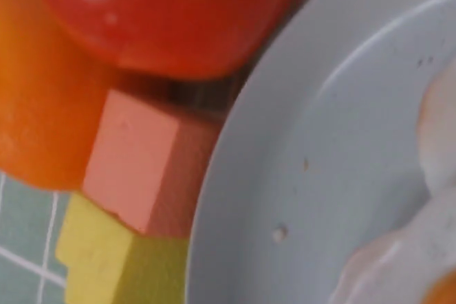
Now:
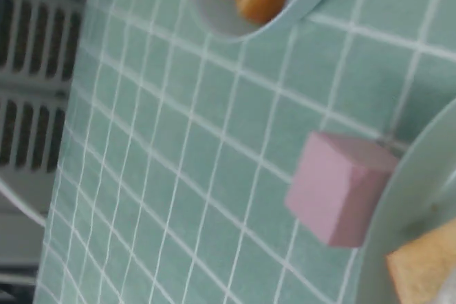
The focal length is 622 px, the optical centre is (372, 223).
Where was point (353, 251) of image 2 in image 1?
out of view
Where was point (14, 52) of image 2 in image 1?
out of view
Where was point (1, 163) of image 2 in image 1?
out of view
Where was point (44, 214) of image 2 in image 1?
out of view
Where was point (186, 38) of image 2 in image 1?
out of view
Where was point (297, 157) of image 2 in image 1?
out of view
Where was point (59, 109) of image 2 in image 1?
out of view
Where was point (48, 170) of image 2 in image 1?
out of view
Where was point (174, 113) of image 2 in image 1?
out of view
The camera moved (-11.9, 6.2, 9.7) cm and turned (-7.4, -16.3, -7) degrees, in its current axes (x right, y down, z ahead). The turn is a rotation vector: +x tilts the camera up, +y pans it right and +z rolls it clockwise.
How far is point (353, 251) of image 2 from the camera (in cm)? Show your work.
Match in image 1: out of view, so can't triangulate
Depth by eye ≈ 27.6 cm
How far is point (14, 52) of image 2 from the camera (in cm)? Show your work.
Match in image 1: out of view, so can't triangulate
Depth by eye ≈ 62.2 cm
